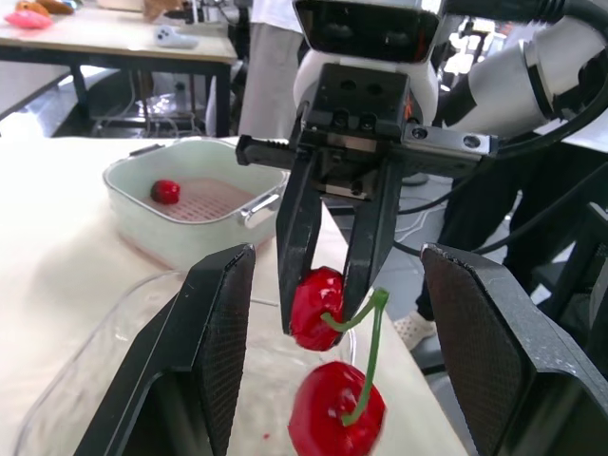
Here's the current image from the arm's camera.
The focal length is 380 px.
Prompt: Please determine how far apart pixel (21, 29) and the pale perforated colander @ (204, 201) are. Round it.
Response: 0.95 m

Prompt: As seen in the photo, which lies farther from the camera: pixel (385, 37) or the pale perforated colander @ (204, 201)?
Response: the pale perforated colander @ (204, 201)

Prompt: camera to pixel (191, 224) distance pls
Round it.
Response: 0.31 m

